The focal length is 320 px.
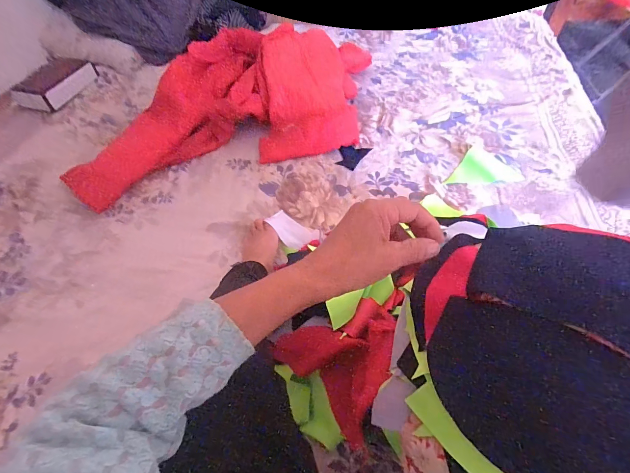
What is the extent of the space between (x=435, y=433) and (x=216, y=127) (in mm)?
867

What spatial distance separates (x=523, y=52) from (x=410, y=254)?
127.6 cm

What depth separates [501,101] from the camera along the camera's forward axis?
0.988 meters

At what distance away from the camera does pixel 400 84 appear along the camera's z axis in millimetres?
1073

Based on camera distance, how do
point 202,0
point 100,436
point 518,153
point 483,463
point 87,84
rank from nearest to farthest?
point 100,436, point 483,463, point 518,153, point 87,84, point 202,0

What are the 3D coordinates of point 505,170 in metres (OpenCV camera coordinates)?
(0.481, -0.166, 0.818)

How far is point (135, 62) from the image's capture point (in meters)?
1.158

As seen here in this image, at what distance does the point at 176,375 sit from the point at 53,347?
567 mm

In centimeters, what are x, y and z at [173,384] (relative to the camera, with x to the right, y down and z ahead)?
(-9.7, 10.2, 22.3)

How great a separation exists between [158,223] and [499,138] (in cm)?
91.8

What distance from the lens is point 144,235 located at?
0.753m

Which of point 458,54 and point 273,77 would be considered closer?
point 273,77

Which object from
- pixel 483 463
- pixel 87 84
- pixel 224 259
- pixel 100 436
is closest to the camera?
pixel 100 436

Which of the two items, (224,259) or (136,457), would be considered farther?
(224,259)

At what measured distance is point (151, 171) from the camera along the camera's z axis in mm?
823

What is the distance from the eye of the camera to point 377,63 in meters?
1.158

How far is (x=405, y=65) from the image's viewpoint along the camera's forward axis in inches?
44.92

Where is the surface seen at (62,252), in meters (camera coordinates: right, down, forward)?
(-0.538, 0.035, 0.690)

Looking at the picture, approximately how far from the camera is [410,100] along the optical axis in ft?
3.333

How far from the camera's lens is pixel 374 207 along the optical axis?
0.871ft

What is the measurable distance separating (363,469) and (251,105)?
86.2cm

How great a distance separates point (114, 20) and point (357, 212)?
4.539ft

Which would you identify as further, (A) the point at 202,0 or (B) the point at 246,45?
(A) the point at 202,0
